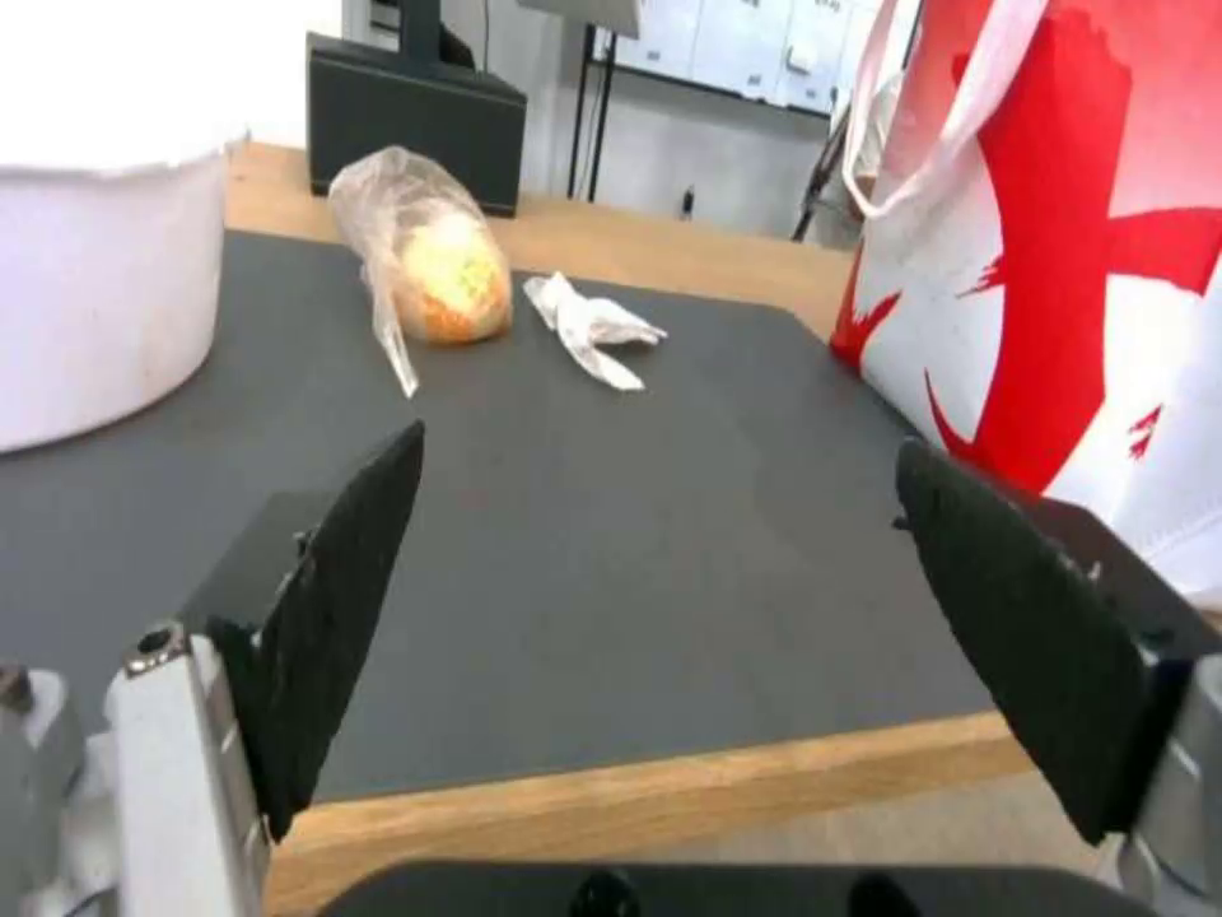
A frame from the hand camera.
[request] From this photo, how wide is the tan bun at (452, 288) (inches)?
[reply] About 2.7 inches
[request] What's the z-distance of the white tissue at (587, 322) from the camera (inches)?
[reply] About 16.0 inches
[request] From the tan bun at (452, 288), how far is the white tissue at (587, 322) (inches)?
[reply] About 3.5 inches
